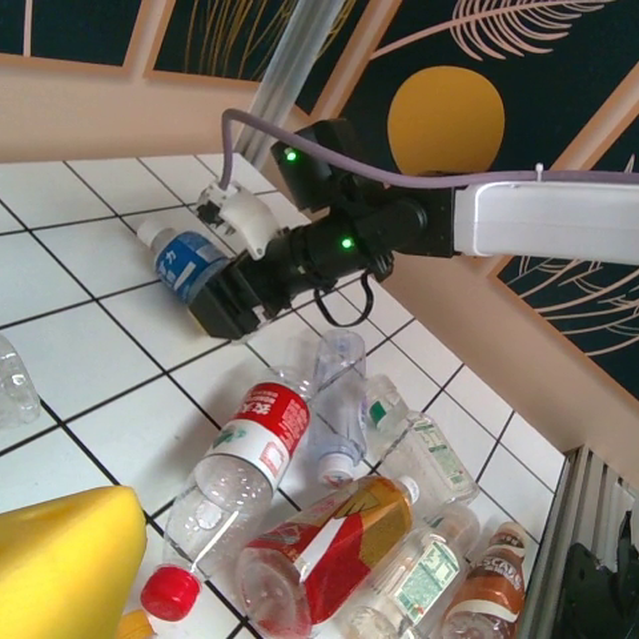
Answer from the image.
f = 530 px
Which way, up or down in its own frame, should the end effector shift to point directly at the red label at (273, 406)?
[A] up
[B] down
[B] down
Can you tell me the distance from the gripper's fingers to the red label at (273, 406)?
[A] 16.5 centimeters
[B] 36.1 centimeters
[B] 36.1 centimeters
